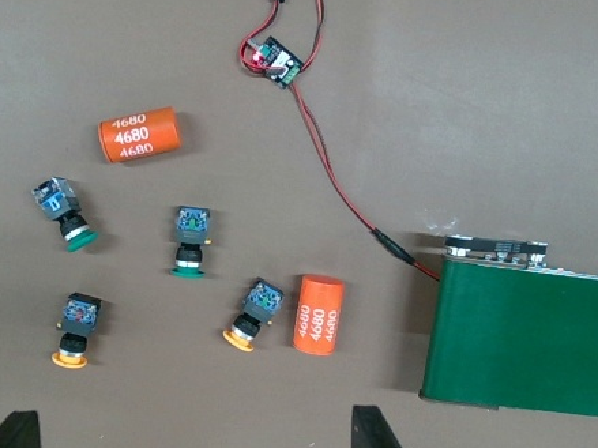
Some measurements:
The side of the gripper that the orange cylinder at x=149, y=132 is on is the left.
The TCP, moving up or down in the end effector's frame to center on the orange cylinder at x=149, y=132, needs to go 118 mm up.
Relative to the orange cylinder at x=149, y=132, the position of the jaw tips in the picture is lower.
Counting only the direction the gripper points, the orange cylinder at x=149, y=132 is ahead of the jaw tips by 397 mm.
